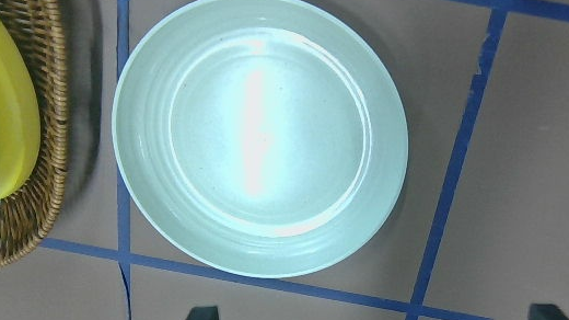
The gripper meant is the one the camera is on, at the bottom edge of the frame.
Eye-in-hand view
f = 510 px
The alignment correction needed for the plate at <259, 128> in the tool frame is 69 millimeters left and 41 millimeters up.
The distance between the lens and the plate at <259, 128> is 356 millimeters.
